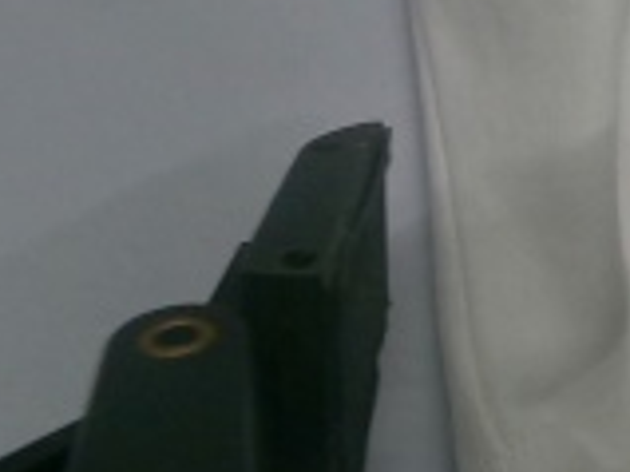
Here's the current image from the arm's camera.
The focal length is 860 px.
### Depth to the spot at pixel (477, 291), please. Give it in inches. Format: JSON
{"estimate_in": 3.9}

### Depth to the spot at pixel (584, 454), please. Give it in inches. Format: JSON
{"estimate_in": 3.9}

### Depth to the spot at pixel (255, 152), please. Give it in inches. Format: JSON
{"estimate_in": 5.0}

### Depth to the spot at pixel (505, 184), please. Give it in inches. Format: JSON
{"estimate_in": 4.2}

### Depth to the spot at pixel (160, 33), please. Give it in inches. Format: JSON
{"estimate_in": 5.3}

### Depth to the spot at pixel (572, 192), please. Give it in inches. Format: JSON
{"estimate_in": 4.1}

